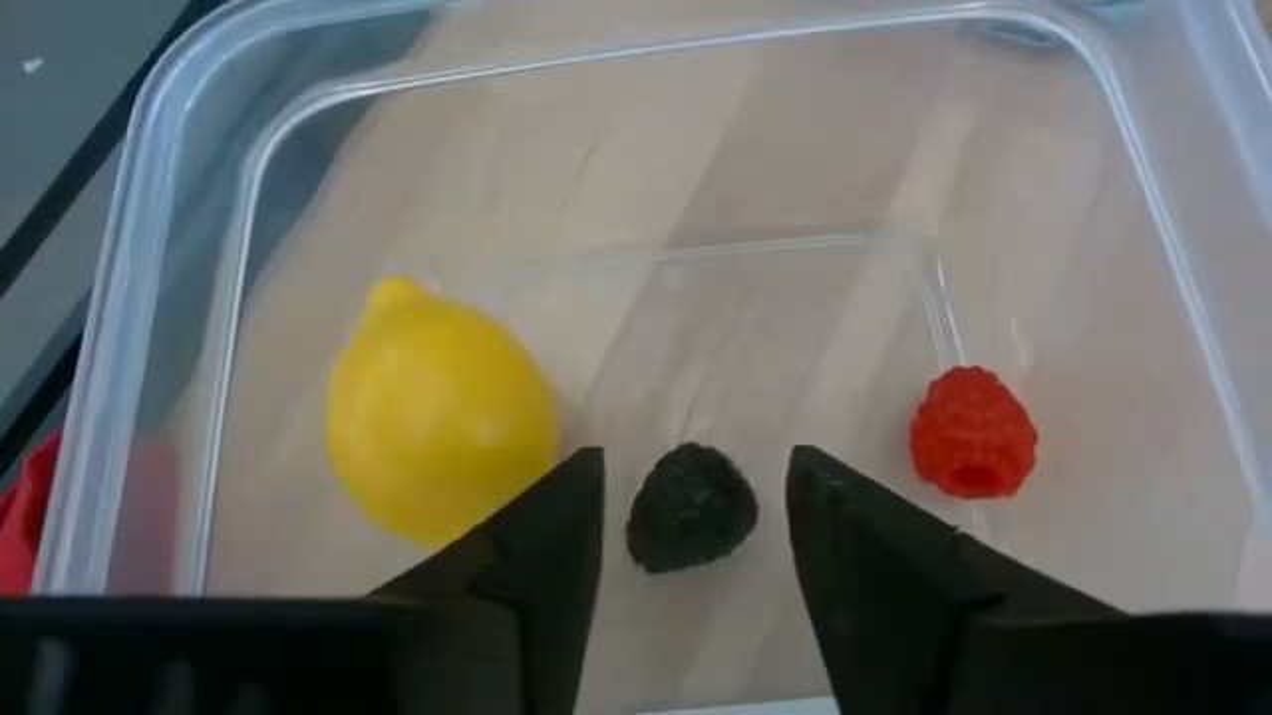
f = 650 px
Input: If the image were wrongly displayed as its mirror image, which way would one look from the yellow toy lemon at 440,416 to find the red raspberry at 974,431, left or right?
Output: left
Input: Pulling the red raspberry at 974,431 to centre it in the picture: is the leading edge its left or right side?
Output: left
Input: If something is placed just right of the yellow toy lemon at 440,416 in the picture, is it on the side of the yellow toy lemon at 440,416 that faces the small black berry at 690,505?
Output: yes
